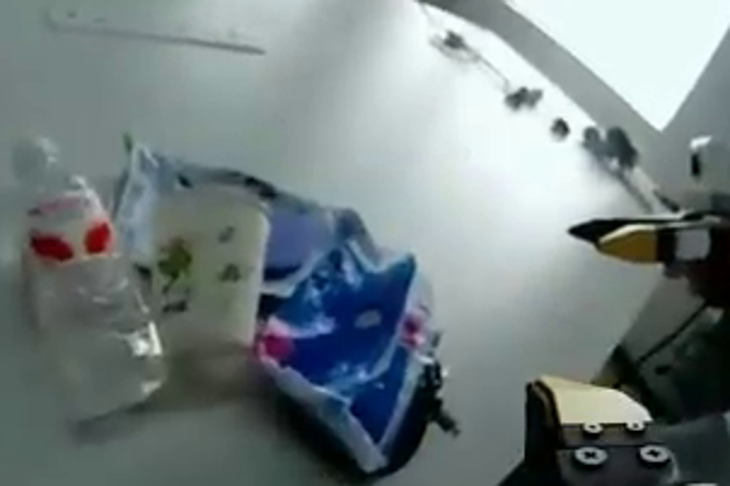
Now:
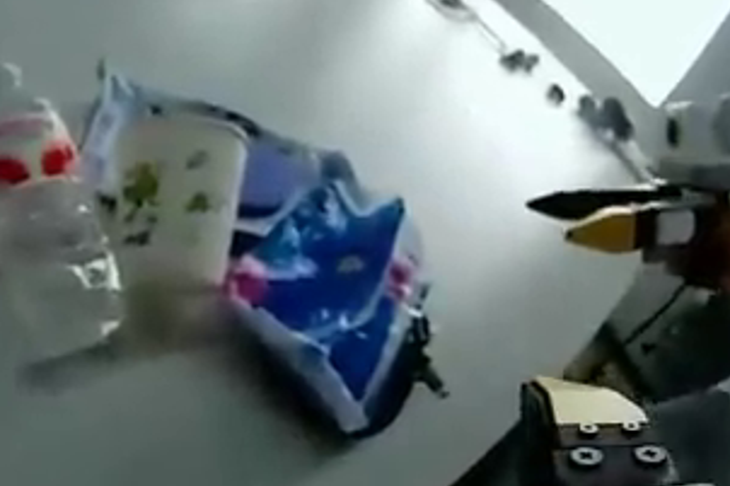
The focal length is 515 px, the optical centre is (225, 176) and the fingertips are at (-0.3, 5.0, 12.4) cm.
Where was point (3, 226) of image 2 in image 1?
[50, 298]
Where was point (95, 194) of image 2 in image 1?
[133, 267]
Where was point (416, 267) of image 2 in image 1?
[428, 317]
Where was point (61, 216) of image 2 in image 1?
[105, 289]
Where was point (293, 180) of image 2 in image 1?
[311, 242]
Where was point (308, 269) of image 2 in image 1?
[328, 326]
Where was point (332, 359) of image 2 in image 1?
[353, 408]
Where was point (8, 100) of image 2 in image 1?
[46, 178]
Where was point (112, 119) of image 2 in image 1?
[141, 190]
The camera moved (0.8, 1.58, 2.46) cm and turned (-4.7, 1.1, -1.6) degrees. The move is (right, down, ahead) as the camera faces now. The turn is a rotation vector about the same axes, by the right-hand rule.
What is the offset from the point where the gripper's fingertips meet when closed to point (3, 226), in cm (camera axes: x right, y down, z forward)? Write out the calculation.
Same point in image 1: (50, 298)
Lens distortion: too large to triangulate
Depth ≈ 22.0 cm
Right of the camera ≈ -10.2 cm
Down from the camera ≈ 2.3 cm
From the fingertips = (right, down, depth) - fingertips = (-10.2, 2.3, 22.0) - (-0.3, 5.0, 12.4) = (-9.9, -2.7, 9.6) cm
If I closed now, would that point be between the fingertips? no
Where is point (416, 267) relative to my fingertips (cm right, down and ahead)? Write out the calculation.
Same point in image 1: (428, 317)
Lens distortion: too large to triangulate
Depth ≈ 32.5 cm
Right of the camera ≈ 12.8 cm
Down from the camera ≈ 6.1 cm
From the fingertips = (right, down, depth) - fingertips = (12.8, 6.1, 32.5) - (-0.3, 5.0, 12.4) = (13.1, 1.1, 20.1) cm
If I closed now, would that point be between the fingertips? no
